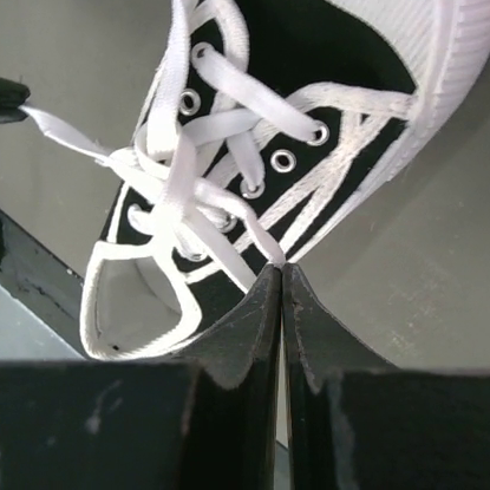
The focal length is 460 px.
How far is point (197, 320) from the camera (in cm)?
19.3
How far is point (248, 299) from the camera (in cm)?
11.1
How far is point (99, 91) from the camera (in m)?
0.258
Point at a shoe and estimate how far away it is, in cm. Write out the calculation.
Pixel: (330, 41)
Opposite edges: (171, 26), (366, 196)
Size in the image = sqrt((366 - 171)^2 + (196 - 26)^2) = 259 px
Actual size ≈ 8.5 cm
Depth = focal length * actual size / size in the image = 460 * 8.5 / 259 = 15.1 cm
